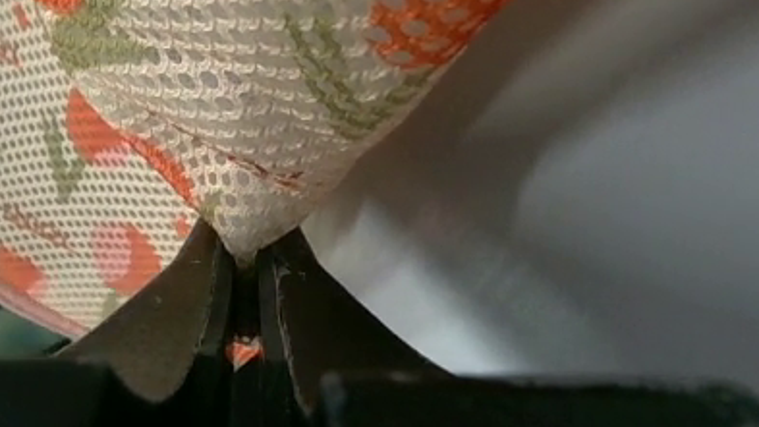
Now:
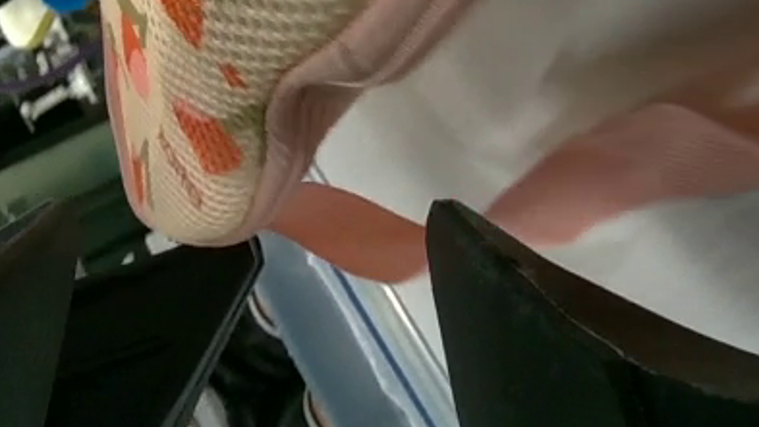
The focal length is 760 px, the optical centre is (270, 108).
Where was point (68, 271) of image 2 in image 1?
on the gripper
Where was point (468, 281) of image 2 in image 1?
on the gripper
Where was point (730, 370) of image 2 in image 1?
on the gripper
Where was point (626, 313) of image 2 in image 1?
on the gripper
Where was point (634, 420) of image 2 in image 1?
on the gripper
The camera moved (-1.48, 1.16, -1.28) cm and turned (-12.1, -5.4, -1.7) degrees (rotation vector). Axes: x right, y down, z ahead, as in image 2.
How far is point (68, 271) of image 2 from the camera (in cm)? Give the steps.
Same point in image 1: it moves with the camera, so can't triangulate
Depth ≈ 13.5 cm
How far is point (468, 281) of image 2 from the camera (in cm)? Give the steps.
Same point in image 1: it moves with the camera, so can't triangulate
Depth ≈ 11.8 cm
